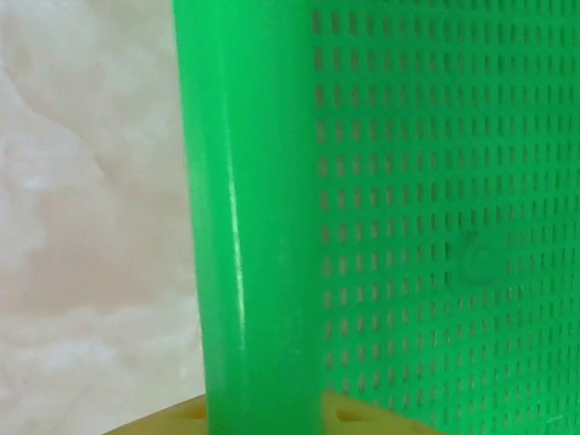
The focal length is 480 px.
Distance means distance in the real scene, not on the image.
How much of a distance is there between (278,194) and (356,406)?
0.045 meters

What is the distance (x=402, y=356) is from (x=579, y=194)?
3.50 inches

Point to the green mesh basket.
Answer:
(249,180)

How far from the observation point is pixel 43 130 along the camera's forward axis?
14.3 cm

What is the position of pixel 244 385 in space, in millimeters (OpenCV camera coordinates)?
(-6, 21, 60)

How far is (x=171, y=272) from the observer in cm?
16.2

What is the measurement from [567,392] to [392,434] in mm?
141

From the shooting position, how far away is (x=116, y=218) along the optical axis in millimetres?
154

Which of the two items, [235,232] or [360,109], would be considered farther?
[360,109]

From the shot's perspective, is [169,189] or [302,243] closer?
[302,243]

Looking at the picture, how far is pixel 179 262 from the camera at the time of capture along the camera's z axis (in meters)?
0.163

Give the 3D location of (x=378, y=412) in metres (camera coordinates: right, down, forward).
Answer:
(0.015, 0.033, 0.080)

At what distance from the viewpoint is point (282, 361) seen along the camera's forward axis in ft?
0.197

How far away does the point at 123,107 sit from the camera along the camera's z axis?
5.95 inches

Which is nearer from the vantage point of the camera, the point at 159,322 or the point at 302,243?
the point at 302,243

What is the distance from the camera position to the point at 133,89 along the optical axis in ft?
0.498

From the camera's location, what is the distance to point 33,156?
143 mm

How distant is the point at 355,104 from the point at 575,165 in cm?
9.2
